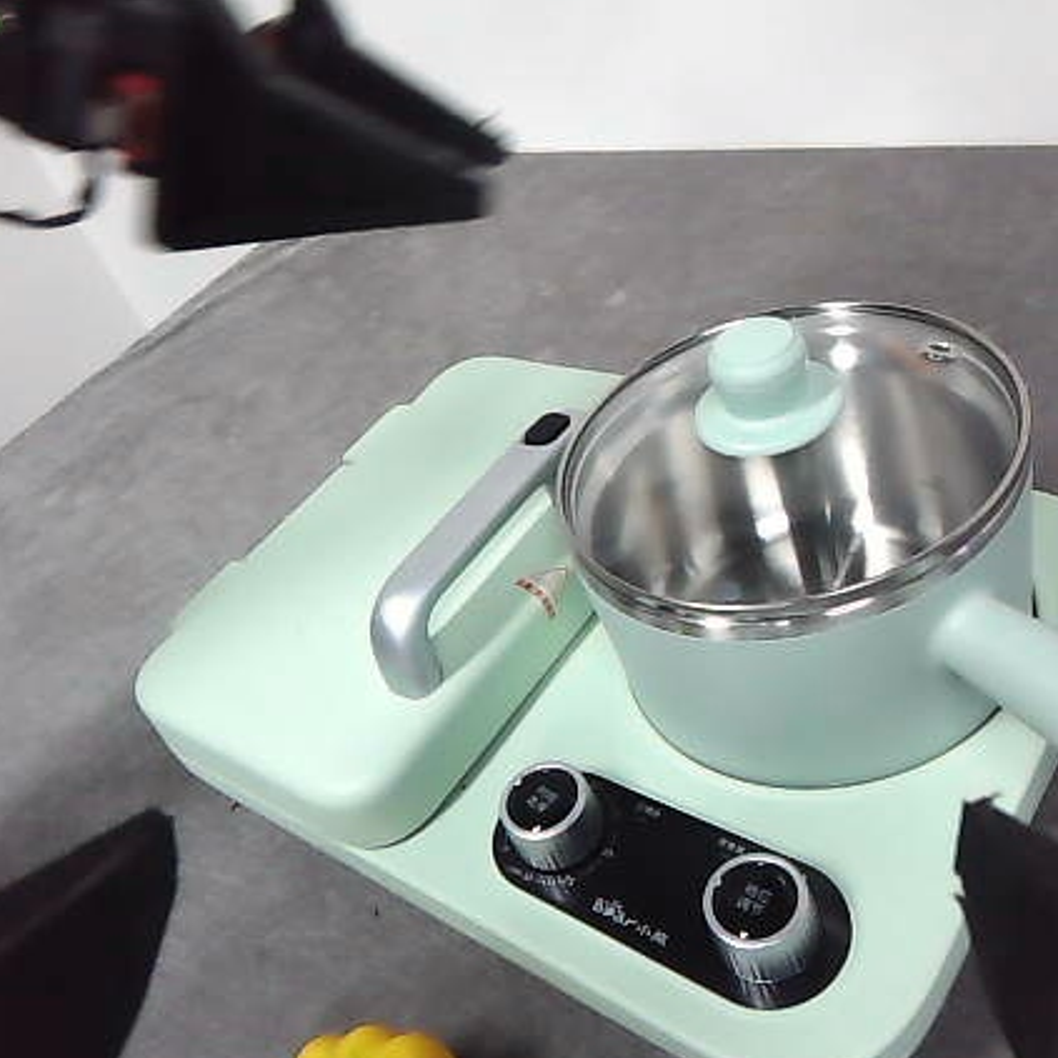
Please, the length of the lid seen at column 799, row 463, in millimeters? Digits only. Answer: 153
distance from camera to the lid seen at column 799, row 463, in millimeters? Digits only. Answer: 371
